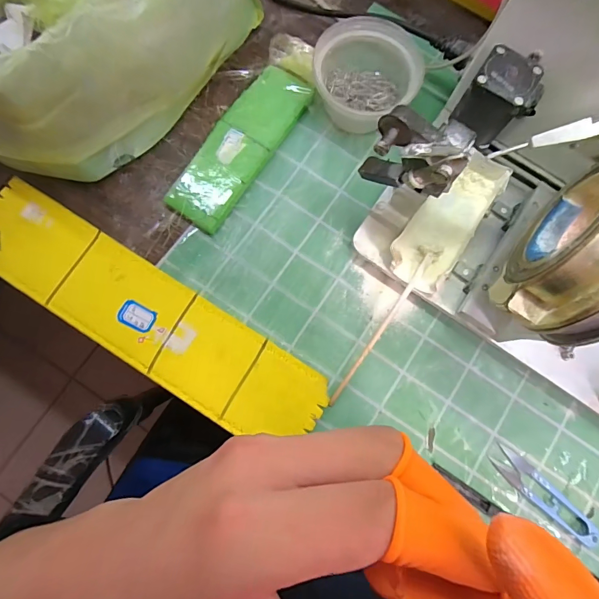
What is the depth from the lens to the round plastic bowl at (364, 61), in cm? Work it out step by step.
Opposite edges: (367, 17), (367, 133)
Actual size across the view ~ 11.4 cm
Apparent size = 133 - 17 = 116 px
Focal length ~ 380 px
Depth = focal length * actual size / apparent size = 380 * 11.4 / 116 = 37.3 cm
